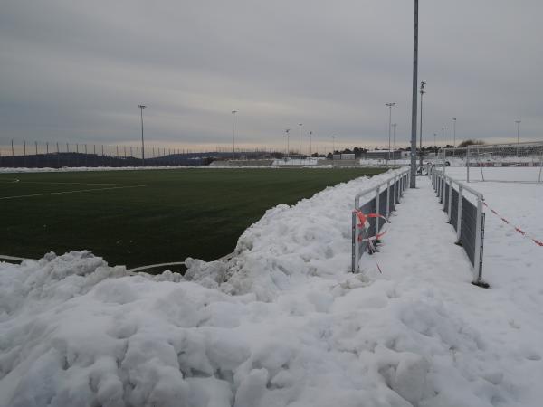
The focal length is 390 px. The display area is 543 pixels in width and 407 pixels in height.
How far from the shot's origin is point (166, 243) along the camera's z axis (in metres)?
7.59

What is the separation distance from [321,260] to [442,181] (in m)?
8.80

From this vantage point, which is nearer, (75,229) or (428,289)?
(428,289)

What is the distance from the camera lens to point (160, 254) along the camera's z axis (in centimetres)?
680

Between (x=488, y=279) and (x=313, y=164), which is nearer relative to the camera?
(x=488, y=279)

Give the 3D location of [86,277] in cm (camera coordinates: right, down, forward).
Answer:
(-209, 83, 440)

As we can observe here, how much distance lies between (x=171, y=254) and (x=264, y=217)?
2674 millimetres

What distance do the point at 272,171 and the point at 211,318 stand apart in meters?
43.2

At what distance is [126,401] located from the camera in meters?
2.39

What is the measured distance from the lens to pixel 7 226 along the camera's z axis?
30.9ft

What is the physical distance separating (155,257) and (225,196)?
9.67 m

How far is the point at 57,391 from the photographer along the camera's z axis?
2.34 metres

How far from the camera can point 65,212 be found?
11.8 metres

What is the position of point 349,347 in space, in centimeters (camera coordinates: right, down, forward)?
(63, 116, 312)

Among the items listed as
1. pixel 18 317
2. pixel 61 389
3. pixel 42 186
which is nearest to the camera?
pixel 61 389

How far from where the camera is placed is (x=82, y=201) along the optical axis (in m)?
14.6

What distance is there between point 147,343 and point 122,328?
32cm

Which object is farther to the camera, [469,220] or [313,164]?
[313,164]

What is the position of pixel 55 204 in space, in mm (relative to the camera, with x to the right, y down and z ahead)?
(-7477, 47, 13484)

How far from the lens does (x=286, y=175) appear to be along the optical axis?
113ft

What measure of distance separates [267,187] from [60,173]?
33.1 meters

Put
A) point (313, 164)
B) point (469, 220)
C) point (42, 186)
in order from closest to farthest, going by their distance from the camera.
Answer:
point (469, 220)
point (42, 186)
point (313, 164)

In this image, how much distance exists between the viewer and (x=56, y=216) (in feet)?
35.7
